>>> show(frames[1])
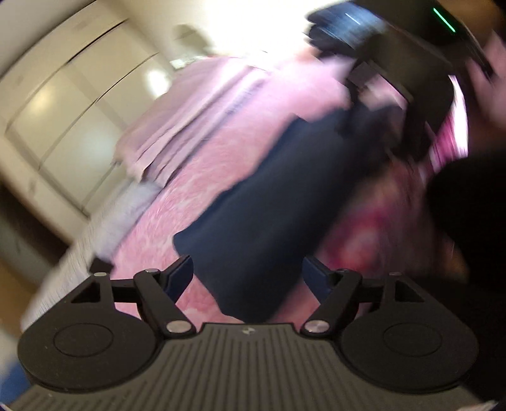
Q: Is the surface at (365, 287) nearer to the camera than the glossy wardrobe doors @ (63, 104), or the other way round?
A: The surface at (365, 287).
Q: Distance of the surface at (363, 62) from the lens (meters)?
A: 0.185 metres.
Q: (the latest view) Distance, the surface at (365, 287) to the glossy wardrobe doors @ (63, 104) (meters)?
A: 2.518 metres.
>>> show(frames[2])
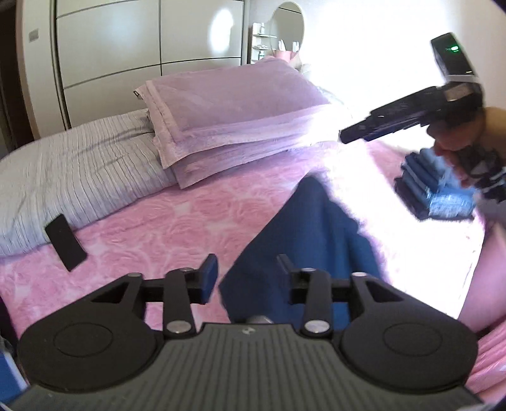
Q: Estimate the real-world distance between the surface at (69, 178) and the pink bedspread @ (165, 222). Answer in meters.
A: 0.348 metres.
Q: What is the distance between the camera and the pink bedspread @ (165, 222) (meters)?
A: 0.612 metres.
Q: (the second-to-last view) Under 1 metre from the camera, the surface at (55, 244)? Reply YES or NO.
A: NO.
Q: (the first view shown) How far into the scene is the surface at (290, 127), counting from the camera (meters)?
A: 0.397 metres.
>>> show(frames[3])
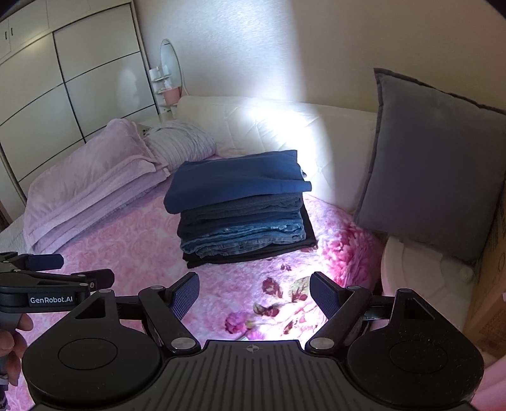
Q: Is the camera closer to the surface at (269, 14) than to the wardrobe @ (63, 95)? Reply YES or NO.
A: YES.
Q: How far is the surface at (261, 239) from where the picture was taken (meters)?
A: 0.713 metres.
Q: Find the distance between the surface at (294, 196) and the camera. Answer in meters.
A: 0.640 metres.
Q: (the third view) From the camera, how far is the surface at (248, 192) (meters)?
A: 0.622 metres.
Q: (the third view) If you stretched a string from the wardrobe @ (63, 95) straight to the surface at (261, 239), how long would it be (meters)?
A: 2.240 metres.
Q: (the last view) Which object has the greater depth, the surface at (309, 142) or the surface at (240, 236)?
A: The surface at (309, 142).
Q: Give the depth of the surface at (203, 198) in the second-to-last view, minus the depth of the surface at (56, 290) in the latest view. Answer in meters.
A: 0.538 metres.
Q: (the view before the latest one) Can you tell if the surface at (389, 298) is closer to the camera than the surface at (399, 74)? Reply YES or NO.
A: YES.
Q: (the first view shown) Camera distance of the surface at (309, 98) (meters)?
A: 0.501 metres.
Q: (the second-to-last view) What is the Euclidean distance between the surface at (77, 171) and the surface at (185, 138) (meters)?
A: 0.367 metres.
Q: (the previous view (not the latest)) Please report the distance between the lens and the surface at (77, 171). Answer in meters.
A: 0.582 metres.
